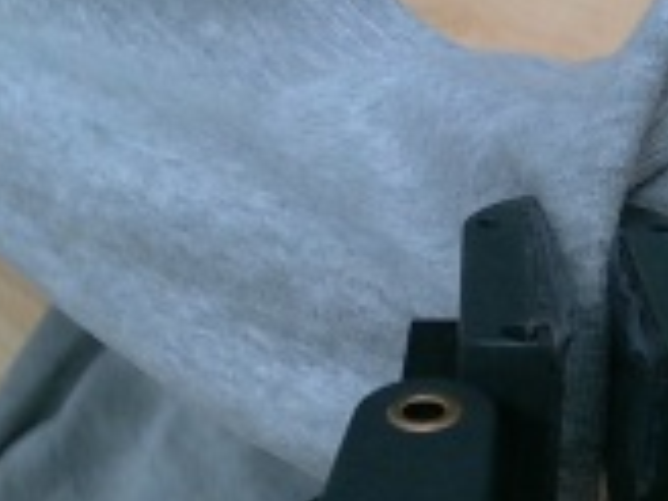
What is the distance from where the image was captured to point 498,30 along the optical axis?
327mm

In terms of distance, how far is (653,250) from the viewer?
88 mm

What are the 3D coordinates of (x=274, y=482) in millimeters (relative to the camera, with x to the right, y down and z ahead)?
(-14, 60, 235)

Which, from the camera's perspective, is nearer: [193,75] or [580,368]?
[580,368]

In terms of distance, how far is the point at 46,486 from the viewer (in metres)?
0.258

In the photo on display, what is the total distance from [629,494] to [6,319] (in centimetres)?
26.7

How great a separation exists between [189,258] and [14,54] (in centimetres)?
6.3

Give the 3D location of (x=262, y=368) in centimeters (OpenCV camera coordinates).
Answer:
(-0.9, 1.6, 12.2)

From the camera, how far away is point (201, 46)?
0.562 ft

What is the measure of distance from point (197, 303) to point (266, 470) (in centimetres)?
11.9

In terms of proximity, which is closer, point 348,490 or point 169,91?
point 348,490

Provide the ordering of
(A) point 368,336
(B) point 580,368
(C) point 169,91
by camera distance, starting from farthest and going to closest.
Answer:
(C) point 169,91 → (A) point 368,336 → (B) point 580,368

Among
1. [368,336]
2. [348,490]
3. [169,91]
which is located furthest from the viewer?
[169,91]

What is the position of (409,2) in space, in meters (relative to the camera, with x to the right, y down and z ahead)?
(0.031, -0.098, 0.350)

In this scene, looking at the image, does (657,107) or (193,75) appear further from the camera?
(193,75)

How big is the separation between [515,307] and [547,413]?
0.034 ft

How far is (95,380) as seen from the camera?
0.270m

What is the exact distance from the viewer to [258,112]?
0.513 ft

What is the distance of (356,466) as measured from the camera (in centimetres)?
6.6

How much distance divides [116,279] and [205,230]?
0.073ft

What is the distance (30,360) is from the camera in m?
0.278

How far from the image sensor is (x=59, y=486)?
0.845 ft

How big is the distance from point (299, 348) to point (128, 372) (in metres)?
0.160
